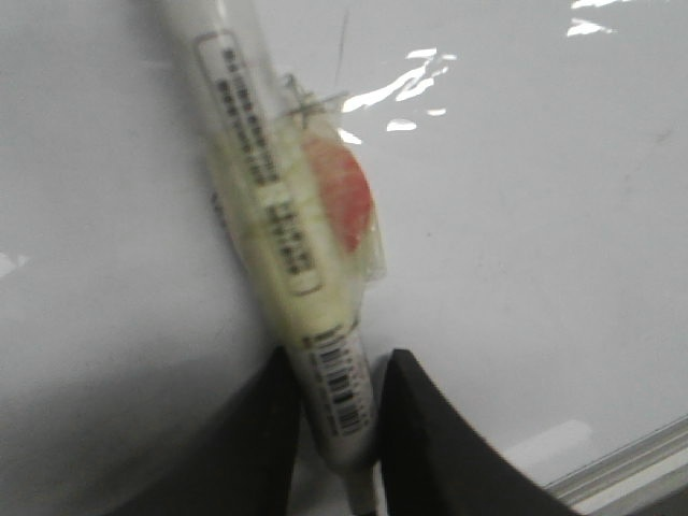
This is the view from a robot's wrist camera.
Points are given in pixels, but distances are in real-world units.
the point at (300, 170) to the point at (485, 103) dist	2 inches
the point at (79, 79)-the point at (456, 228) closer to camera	The point at (79, 79)
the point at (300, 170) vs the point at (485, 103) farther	The point at (485, 103)
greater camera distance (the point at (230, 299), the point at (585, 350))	The point at (585, 350)
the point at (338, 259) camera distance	4 inches
